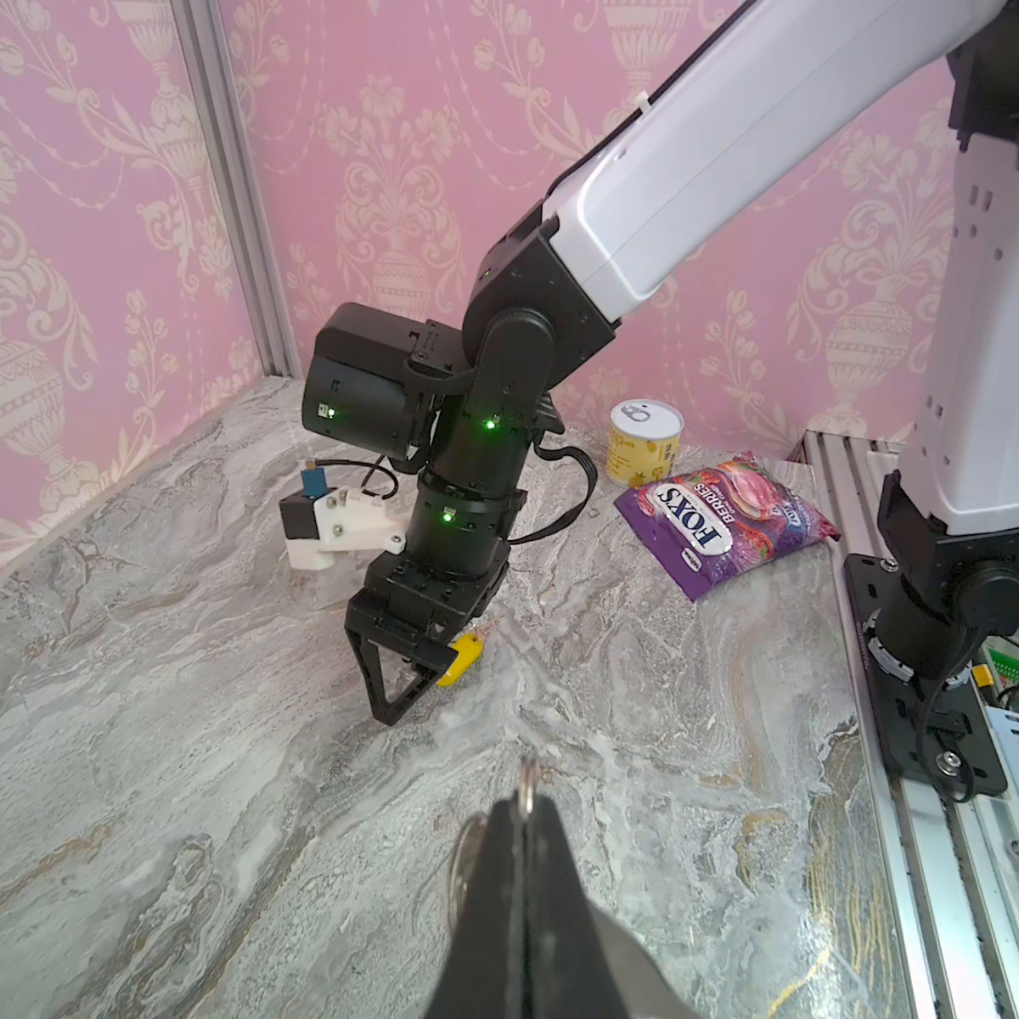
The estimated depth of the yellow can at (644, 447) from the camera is 58 cm.
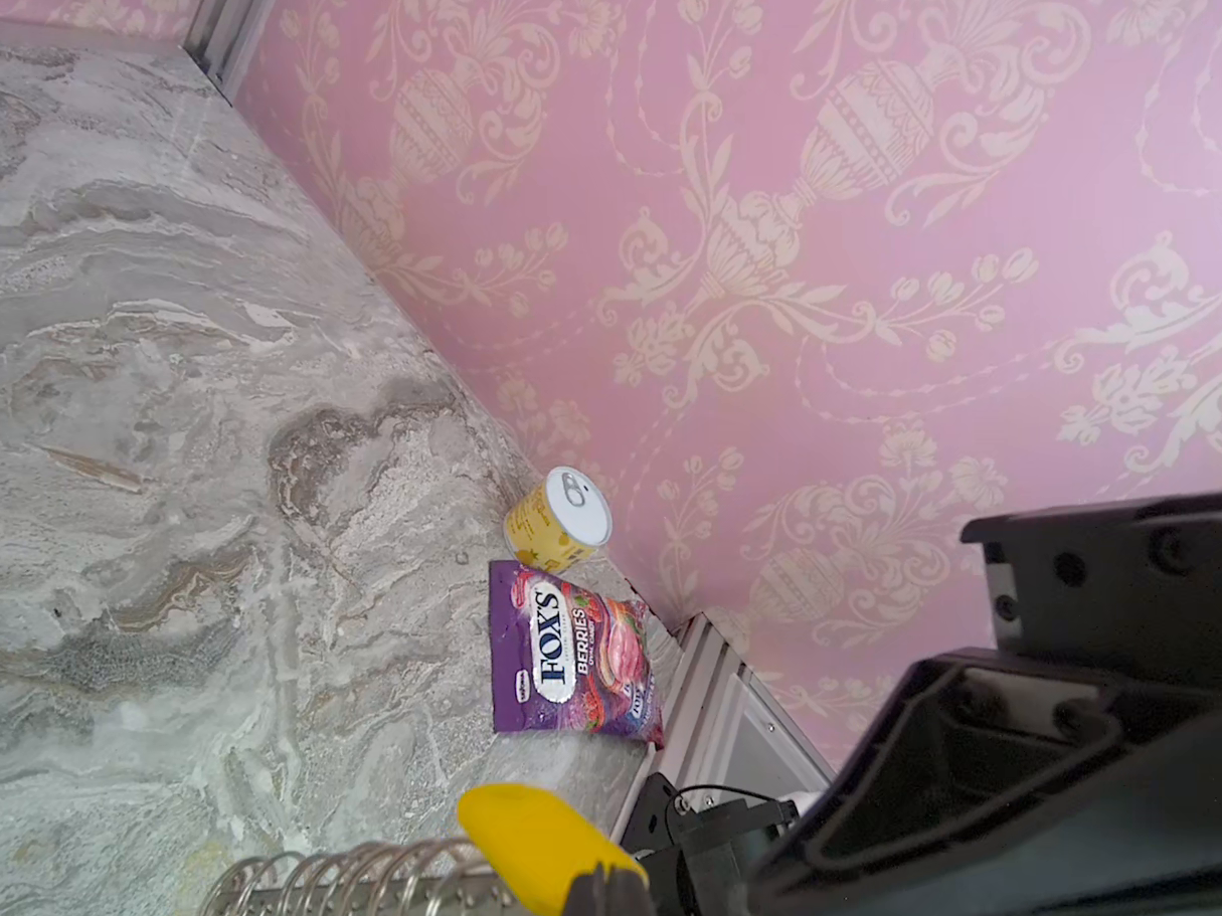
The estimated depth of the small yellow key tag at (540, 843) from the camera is 12 cm.
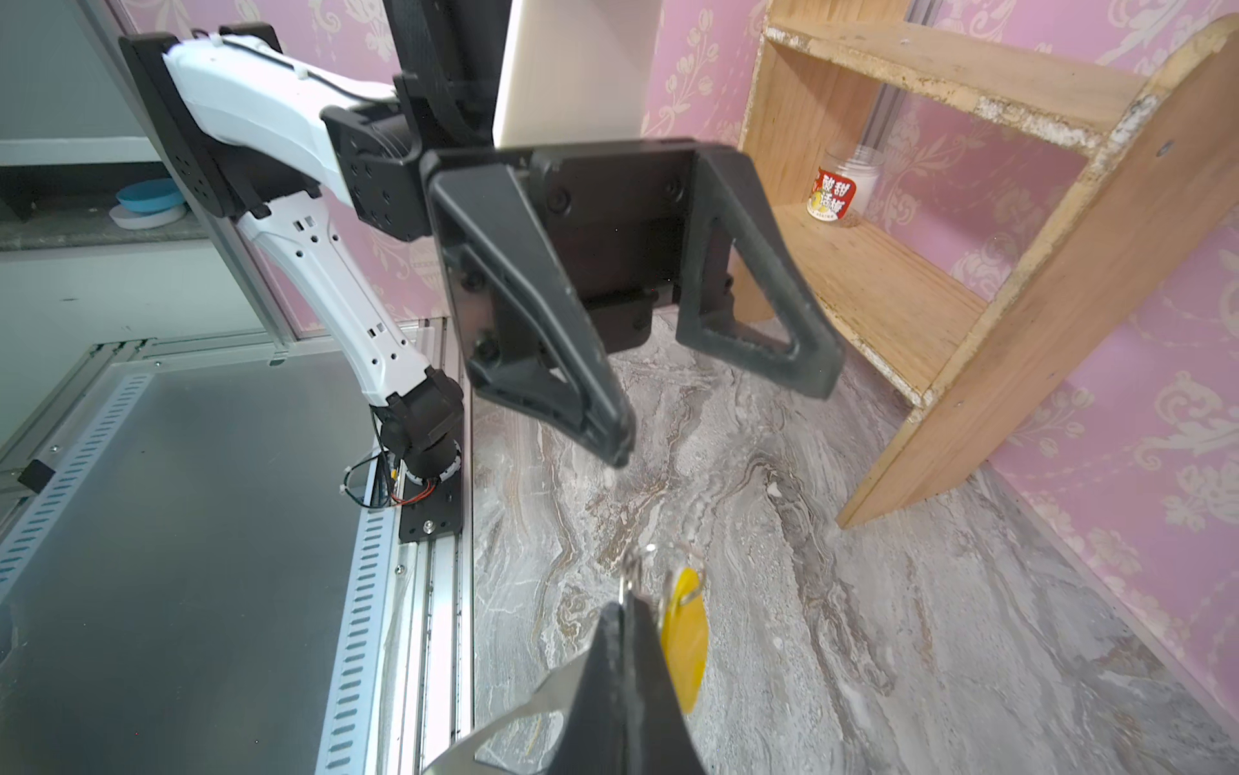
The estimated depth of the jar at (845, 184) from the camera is 60 cm.
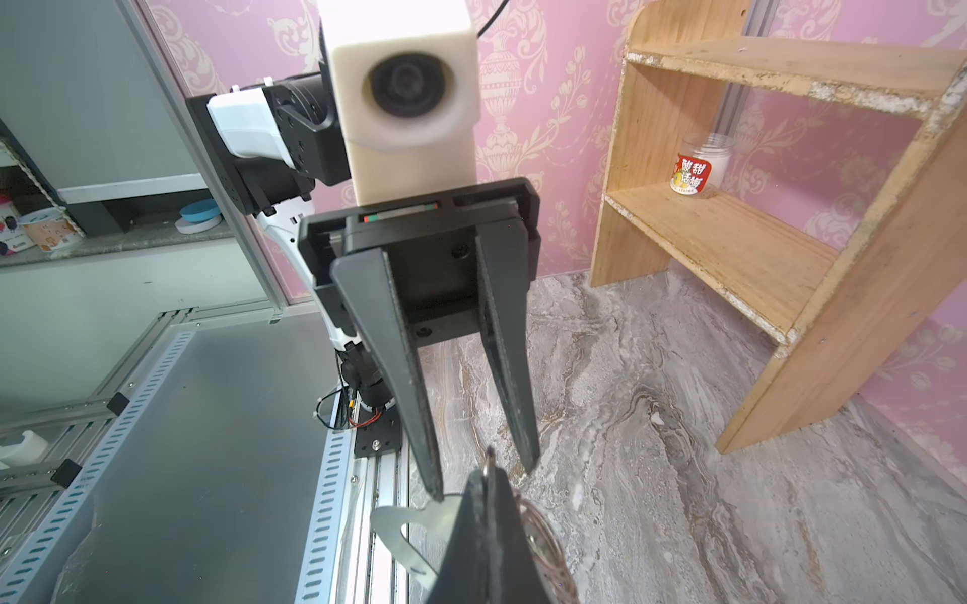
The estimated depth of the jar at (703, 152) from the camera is 57 cm.
